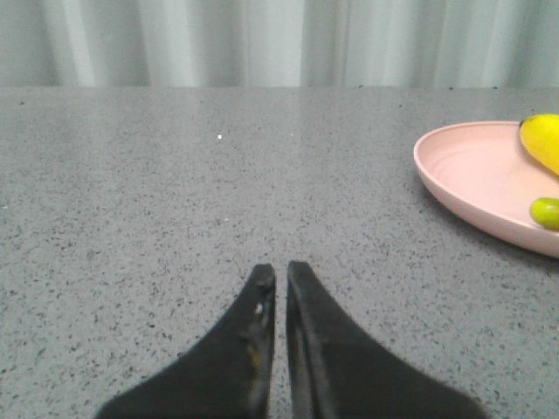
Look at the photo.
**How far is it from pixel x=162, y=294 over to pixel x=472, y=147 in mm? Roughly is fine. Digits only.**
292

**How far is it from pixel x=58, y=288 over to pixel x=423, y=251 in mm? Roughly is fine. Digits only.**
207

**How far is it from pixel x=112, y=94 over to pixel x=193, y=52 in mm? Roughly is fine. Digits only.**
124

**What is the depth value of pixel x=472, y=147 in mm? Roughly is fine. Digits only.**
380

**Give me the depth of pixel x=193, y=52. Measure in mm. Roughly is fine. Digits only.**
601

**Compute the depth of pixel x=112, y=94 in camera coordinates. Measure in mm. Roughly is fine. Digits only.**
587

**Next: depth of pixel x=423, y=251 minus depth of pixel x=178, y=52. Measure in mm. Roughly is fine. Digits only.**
-347

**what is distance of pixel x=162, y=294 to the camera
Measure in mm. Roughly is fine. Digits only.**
225

